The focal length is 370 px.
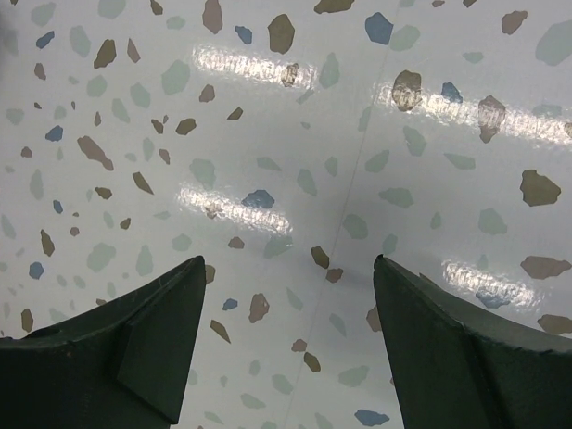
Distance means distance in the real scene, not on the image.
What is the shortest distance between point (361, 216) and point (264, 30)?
4.34 inches

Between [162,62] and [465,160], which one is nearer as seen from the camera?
[465,160]

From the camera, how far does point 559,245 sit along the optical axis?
17.0 cm

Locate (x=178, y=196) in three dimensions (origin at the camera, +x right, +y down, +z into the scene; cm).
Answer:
(-6.6, -1.1, 22.4)

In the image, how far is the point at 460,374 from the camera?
7.2 centimetres

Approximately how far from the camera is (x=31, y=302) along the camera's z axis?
277mm

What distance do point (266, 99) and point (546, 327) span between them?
186mm

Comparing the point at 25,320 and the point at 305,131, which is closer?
the point at 305,131

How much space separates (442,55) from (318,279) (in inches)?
5.14

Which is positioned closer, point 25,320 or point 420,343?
point 420,343

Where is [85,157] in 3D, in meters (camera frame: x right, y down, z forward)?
(-0.130, -0.037, 0.239)

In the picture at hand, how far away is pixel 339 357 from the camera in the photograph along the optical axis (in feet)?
0.697

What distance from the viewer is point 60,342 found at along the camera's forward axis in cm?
6.1

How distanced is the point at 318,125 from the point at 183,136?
0.266 ft

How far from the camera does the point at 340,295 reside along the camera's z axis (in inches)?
8.09

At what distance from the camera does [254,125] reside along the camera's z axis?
203 mm

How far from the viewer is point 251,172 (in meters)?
0.208

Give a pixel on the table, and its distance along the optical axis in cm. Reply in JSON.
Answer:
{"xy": [294, 133], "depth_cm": 19.7}
